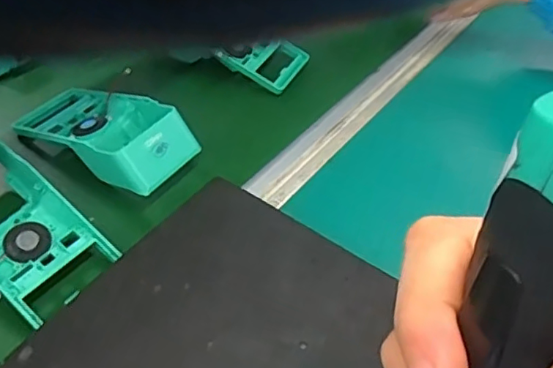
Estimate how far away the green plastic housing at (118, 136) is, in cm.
54.8
